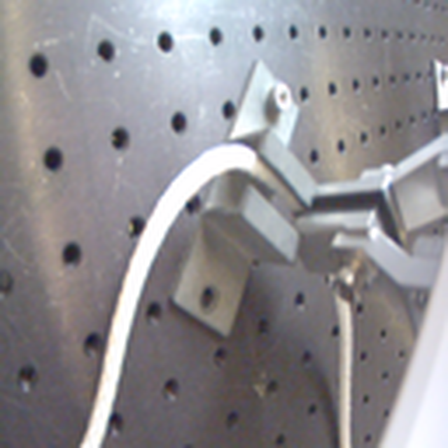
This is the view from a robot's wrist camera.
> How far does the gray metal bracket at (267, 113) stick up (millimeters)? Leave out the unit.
28
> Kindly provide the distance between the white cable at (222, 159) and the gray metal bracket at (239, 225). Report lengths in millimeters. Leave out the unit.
19
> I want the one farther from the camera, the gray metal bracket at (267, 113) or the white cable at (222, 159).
gray metal bracket
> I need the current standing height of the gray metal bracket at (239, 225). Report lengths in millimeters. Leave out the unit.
28
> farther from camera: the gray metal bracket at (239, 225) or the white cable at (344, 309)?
white cable
